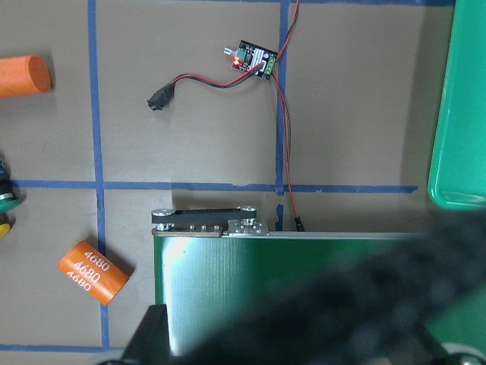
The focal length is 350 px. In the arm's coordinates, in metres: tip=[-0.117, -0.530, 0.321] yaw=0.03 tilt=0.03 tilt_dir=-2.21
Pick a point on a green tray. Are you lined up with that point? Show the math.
Green tray: at (458, 166)
Where the gripper would land: (258, 196)
Gap right in the picture ≈ 0.264 m
Gap up in the picture ≈ 0.037 m
Picture right, in the arm's axes = (cos(yaw), sin(yaw)) = (cos(0.03), sin(0.03)) = (1.000, 0.030)
Picture up, in the arm's axes = (-sin(yaw), cos(yaw)) = (-0.030, 1.000)
Move = gap right × picture right + gap up × picture up = 0.264 × (1.000, 0.030) + 0.037 × (-0.030, 1.000) = (0.263, 0.045) m
New position = tip + move = (-0.117, -0.530) + (0.263, 0.045) = (0.146, -0.485) m
Distance to move = √(0.263² + 0.045²) = 0.267 m
Lined up (within 0.02 m)? 0.267 ≥ 0.02, so no
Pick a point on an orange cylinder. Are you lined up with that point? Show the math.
Orange cylinder: at (24, 74)
Where the gripper would land: (258, 196)
Gap right in the picture ≈ -0.283 m
Gap up in the picture ≈ 0.158 m
Picture right, in the arm's axes = (cos(yaw), sin(yaw)) = (cos(0.03), sin(0.03)) = (1.000, 0.030)
Picture up, in the arm's axes = (-sin(yaw), cos(yaw)) = (-0.030, 1.000)
Move = gap right × picture right + gap up × picture up = -0.283 × (1.000, 0.030) + 0.158 × (-0.030, 1.000) = (-0.288, 0.150) m
New position = tip + move = (-0.117, -0.530) + (-0.288, 0.150) = (-0.405, -0.380) m
Distance to move = √((-0.288)² + 0.150²) = 0.325 m
Lined up (within 0.02 m)? 0.325 ≥ 0.02, so no
